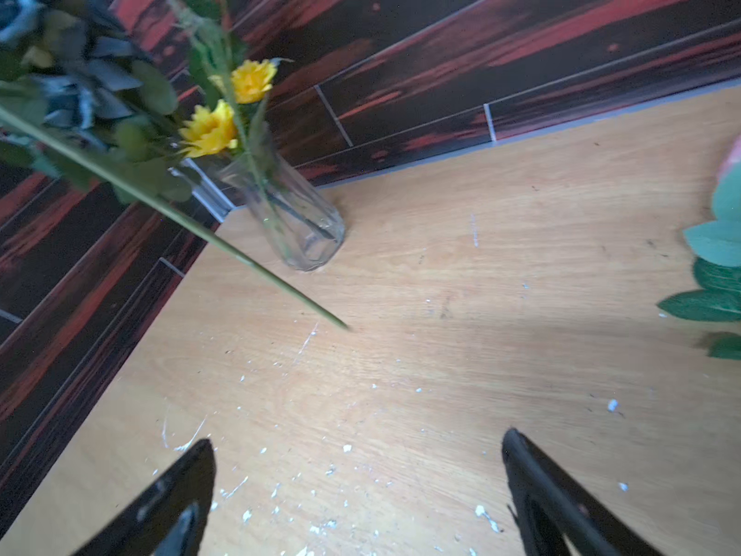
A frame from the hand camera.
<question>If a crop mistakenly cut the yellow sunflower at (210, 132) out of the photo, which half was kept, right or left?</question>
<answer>Right.</answer>
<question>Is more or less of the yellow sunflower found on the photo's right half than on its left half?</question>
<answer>Less.</answer>
